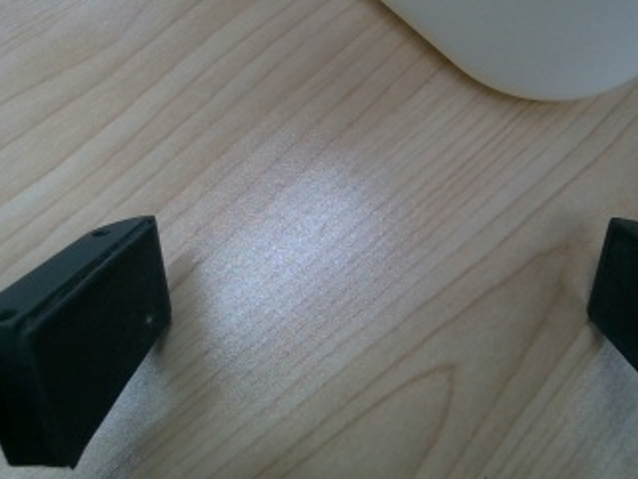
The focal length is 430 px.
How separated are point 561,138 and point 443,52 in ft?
0.130

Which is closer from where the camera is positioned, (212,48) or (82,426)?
(82,426)

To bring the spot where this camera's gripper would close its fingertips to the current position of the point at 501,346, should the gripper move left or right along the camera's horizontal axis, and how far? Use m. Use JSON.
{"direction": "right", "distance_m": 0.023}

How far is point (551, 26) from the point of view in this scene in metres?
0.120

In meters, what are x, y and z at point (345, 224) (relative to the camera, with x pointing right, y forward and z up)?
(0.007, 0.105, 0.004)

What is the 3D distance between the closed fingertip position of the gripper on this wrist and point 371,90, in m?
0.043

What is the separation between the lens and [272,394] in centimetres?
9.4

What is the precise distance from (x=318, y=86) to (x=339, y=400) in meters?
0.080

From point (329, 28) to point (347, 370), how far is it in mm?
93

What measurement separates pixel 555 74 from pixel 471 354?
0.261 feet

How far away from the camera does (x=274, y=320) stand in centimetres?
9.9

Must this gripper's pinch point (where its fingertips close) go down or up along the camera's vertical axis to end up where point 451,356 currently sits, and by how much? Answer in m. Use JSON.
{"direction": "down", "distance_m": 0.024}

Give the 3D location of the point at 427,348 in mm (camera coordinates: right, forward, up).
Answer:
(24, 95, -24)

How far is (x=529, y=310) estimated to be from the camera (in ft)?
0.316

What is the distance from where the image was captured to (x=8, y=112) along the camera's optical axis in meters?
0.118

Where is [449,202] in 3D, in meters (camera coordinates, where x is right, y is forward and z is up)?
(0.033, 0.106, 0.009)

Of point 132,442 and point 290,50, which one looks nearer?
point 132,442

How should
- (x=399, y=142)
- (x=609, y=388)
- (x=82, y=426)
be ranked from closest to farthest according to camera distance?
(x=82, y=426) → (x=609, y=388) → (x=399, y=142)

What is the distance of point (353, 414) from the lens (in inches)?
3.62

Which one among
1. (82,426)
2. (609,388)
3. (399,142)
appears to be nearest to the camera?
(82,426)

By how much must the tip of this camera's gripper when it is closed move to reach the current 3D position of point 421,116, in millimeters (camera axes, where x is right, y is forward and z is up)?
(9, 3, 35)

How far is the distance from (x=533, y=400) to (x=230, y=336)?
6.8 centimetres

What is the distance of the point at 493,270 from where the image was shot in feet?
0.327

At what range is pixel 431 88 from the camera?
11.6 cm

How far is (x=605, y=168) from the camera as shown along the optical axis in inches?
4.18

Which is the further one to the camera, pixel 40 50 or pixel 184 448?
pixel 40 50

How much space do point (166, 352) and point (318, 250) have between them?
40 millimetres
